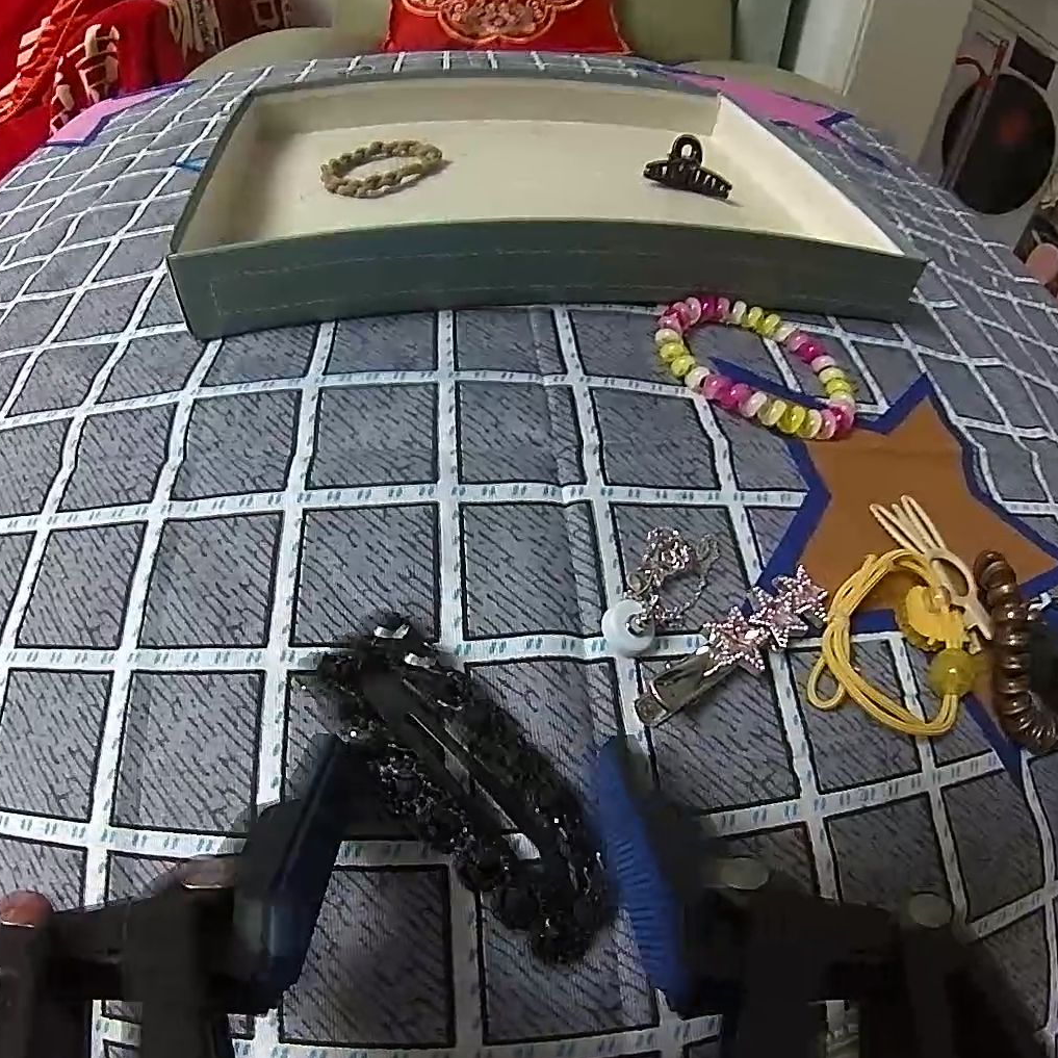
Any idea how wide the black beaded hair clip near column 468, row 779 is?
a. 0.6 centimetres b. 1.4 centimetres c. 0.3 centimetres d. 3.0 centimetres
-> d
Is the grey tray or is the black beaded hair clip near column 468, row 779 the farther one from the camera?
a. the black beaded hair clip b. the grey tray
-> b
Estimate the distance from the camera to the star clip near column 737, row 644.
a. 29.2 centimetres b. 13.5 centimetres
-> b
